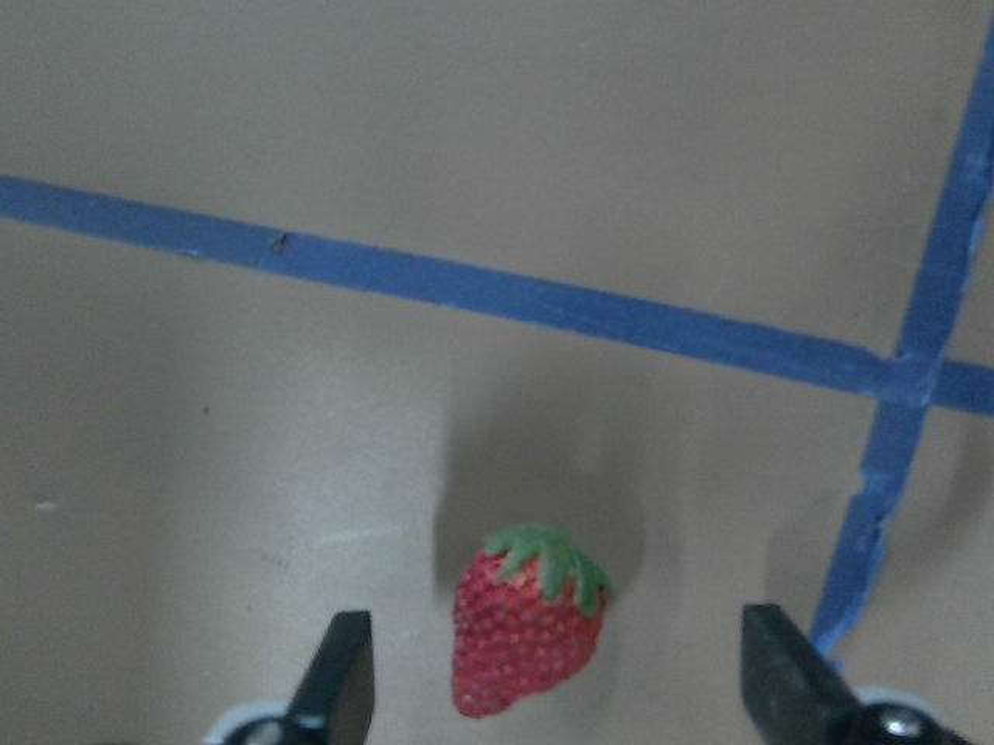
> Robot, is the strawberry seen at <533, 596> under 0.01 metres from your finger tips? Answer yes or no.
no
